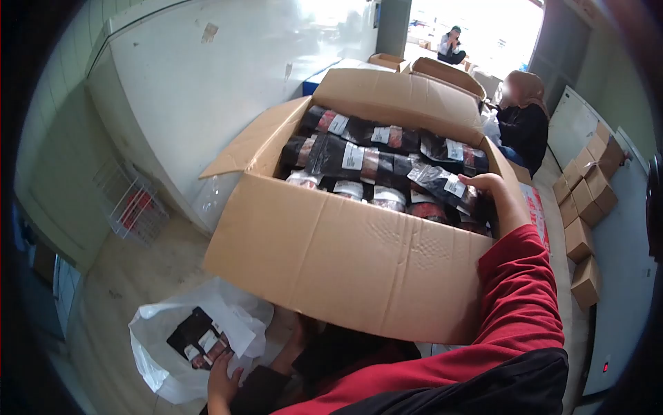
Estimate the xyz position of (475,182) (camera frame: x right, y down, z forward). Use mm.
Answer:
(324, -61, 428)

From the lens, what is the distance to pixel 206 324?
0.523 meters

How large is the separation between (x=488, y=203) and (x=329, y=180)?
1.394 feet

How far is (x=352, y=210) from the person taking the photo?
0.363 metres

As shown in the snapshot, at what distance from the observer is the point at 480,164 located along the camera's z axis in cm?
53.4

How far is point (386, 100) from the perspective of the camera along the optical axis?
2.098ft

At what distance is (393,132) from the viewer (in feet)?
1.977

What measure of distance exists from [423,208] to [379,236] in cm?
19.5

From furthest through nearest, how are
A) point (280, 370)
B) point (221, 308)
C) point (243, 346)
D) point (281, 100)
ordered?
point (281, 100) → point (280, 370) → point (221, 308) → point (243, 346)

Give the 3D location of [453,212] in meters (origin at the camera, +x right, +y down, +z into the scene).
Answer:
(0.286, 0.009, 0.481)

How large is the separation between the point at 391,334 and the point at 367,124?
0.607 metres

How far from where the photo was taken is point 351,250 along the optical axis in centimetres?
33.1

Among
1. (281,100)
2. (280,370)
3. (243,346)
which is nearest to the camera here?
(243,346)

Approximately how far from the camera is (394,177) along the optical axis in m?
0.534

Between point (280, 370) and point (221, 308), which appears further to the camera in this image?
point (280, 370)

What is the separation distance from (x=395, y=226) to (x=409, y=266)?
0.073 metres

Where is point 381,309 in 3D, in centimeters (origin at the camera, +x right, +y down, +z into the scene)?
(6.4, 15.2, 28.9)

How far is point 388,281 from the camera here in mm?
310

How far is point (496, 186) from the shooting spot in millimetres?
351

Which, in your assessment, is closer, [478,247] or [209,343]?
[478,247]

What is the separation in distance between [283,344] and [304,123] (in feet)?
2.262

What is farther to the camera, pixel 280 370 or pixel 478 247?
pixel 280 370

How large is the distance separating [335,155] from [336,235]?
0.279 m
